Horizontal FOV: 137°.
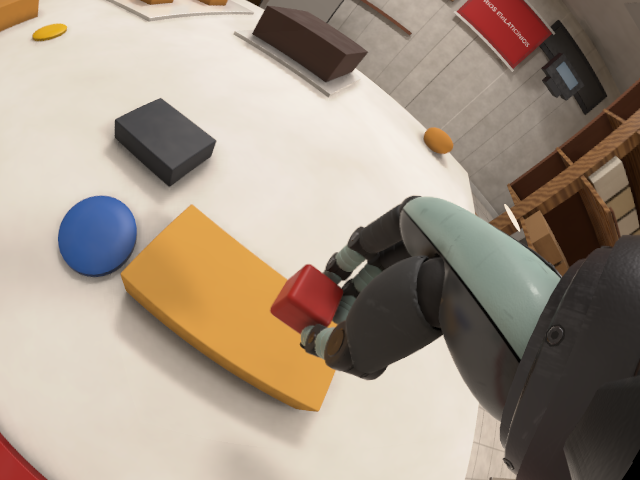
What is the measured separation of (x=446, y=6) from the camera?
224.6 cm

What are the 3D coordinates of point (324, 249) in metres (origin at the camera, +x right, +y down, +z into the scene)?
(0.007, 0.014, 0.402)

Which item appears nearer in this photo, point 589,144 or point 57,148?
point 57,148

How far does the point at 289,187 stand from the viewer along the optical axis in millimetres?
426

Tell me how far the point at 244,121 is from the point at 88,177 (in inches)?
11.49

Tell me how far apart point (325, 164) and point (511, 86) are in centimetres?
387.5

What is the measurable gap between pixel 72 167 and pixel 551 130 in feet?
15.372

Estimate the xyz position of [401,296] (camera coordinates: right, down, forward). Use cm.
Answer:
(2.4, 1.6, 7.4)

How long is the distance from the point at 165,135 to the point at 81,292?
223 millimetres

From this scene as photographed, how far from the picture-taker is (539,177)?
1168 millimetres

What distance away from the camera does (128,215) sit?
0.820 ft

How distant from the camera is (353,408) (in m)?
0.296

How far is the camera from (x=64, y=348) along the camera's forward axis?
0.519ft

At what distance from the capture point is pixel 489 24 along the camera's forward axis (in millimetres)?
2104

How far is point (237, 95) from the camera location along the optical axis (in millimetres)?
477

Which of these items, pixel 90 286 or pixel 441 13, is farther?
pixel 441 13

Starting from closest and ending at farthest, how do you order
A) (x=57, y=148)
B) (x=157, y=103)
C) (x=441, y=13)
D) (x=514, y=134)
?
(x=57, y=148)
(x=157, y=103)
(x=441, y=13)
(x=514, y=134)

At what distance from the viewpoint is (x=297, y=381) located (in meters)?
0.234

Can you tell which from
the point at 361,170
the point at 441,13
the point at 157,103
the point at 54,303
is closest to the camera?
the point at 54,303

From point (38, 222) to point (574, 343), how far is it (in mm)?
399

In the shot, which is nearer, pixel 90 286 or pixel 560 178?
pixel 90 286

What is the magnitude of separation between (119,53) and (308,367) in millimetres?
679

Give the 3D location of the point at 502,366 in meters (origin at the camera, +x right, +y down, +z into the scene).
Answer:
(0.037, 0.026, 0.041)
